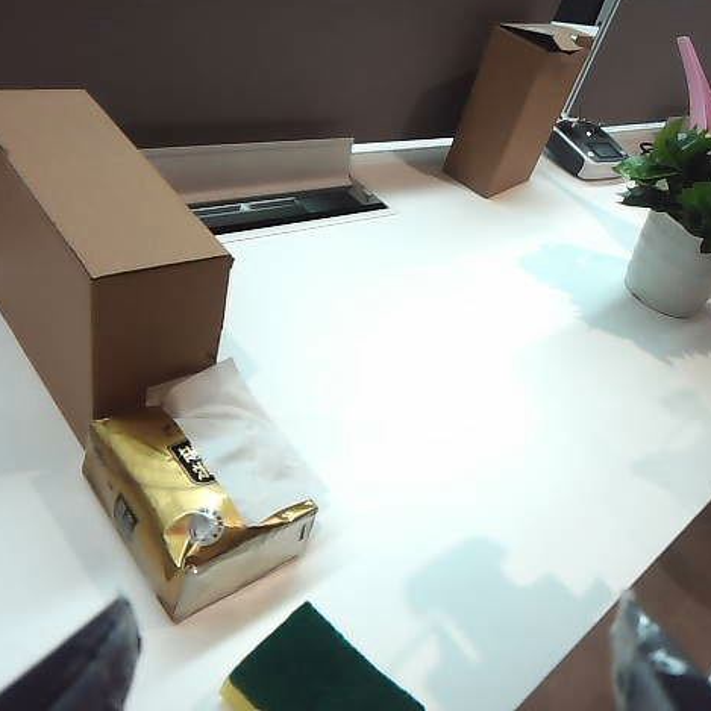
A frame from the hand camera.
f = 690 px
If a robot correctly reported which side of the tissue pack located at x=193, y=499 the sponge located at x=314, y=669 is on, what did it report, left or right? Right
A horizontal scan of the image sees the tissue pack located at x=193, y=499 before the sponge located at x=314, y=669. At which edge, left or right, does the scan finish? Right
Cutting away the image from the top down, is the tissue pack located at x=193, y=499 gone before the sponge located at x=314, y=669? Yes
